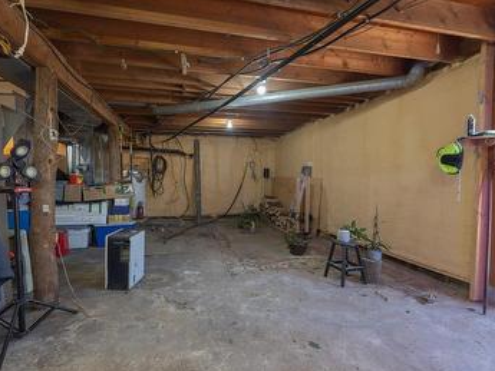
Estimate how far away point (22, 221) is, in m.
3.861
